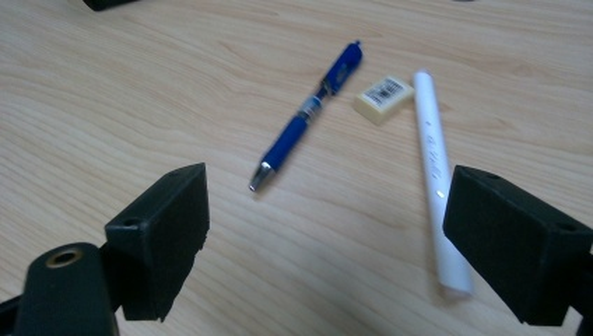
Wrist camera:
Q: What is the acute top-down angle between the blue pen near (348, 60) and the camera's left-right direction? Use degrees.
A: 59
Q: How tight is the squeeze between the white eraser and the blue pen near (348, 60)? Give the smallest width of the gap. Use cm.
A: 1.5
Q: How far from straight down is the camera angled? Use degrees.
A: 35
